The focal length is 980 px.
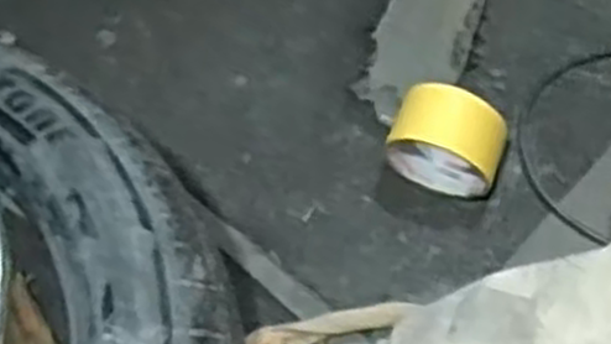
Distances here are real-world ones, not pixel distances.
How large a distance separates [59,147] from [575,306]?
0.346 metres

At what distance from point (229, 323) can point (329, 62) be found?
277 millimetres

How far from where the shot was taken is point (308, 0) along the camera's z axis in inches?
34.19

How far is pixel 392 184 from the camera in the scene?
0.787m

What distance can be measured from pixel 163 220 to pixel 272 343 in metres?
0.155

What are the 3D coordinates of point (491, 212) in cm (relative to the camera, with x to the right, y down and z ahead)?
(14.7, 3.1, 76.7)

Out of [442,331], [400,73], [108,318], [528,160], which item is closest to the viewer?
[108,318]

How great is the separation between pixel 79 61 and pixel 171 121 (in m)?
0.089

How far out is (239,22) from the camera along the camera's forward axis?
0.870 metres

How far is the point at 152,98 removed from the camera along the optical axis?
0.840 meters

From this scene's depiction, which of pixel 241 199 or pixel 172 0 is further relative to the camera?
pixel 172 0

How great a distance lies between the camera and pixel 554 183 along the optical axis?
2.486ft

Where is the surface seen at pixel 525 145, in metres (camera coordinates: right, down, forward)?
(0.176, -0.022, 0.778)

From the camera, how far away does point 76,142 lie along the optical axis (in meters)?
0.633

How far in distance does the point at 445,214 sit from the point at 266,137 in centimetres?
15.8

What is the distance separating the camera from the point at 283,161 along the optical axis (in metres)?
0.796

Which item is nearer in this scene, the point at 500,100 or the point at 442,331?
the point at 442,331

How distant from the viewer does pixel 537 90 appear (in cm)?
79.8

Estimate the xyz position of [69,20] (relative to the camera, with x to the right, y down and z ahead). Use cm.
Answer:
(-19.3, -12.5, 86.7)

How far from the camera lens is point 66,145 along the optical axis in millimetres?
633

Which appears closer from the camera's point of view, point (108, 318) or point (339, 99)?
point (108, 318)

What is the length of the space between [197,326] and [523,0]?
0.430 meters

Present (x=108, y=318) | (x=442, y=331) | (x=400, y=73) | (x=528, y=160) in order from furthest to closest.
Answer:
1. (x=400, y=73)
2. (x=528, y=160)
3. (x=442, y=331)
4. (x=108, y=318)
